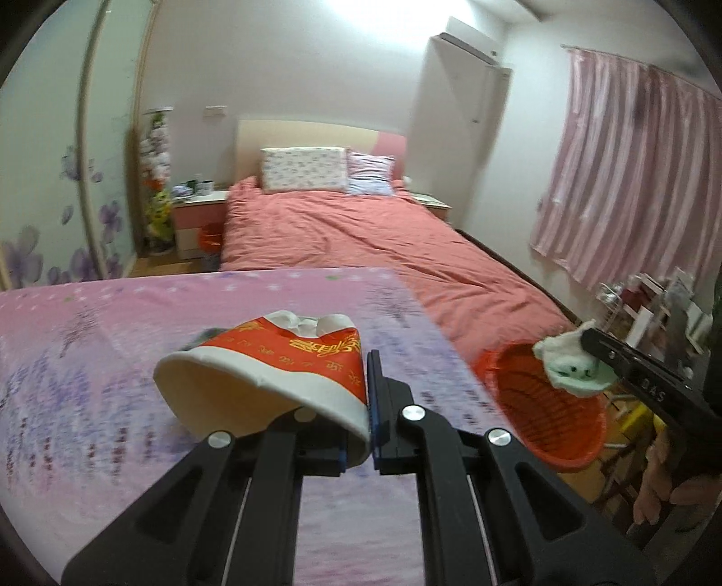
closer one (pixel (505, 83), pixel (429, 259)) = pixel (429, 259)
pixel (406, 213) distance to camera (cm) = 191
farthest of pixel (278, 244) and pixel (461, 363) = pixel (278, 244)
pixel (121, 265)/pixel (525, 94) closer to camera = pixel (121, 265)
